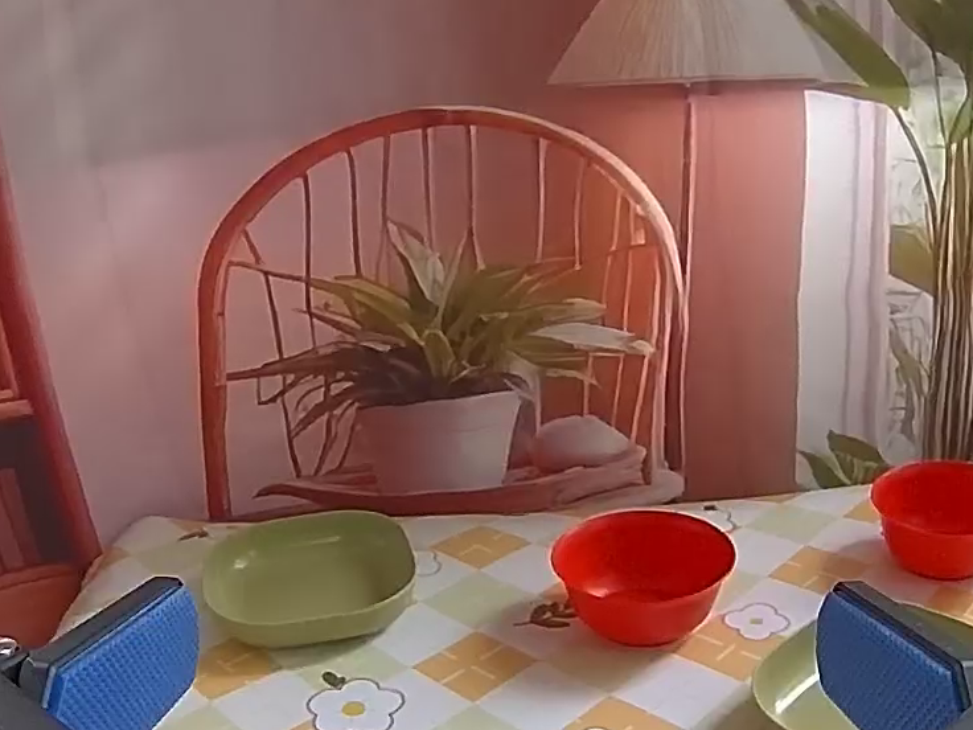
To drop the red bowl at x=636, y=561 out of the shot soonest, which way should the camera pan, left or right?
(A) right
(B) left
(B)
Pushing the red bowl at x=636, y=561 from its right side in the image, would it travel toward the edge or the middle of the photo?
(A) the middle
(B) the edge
(A)
